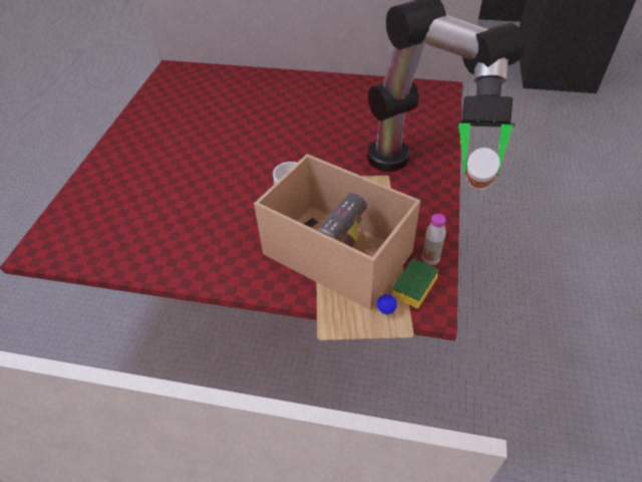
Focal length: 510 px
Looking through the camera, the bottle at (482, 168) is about 99.0 cm away.
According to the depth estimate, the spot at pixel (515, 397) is 172.3 cm from the camera.
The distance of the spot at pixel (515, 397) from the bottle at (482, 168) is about 105.5 cm.
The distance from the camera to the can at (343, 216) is 108.3 cm.
